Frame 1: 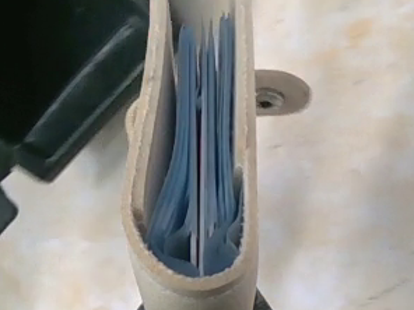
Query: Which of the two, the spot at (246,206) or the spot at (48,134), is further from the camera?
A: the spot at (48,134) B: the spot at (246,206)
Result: A
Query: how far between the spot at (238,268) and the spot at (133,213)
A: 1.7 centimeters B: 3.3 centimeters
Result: A
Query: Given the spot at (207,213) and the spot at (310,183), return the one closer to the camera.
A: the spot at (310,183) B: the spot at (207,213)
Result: B
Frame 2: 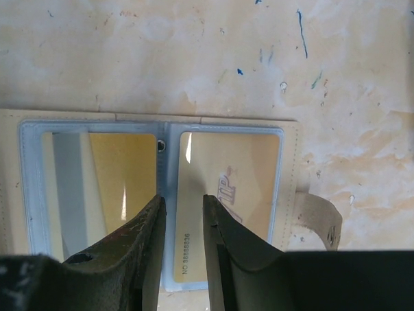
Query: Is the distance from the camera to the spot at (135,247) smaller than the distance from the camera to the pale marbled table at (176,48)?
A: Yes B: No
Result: A
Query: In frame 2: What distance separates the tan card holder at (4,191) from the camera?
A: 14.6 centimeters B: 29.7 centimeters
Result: A
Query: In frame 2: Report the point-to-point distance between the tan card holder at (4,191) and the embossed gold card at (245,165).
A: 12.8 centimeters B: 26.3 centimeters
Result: A
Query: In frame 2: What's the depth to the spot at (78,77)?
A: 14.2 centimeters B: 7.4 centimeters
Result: A
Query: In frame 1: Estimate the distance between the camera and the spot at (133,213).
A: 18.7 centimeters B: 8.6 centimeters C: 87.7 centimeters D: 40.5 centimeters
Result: B
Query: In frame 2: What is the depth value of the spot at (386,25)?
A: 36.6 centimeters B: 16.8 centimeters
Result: B
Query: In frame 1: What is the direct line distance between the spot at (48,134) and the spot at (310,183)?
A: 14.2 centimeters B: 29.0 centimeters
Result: A
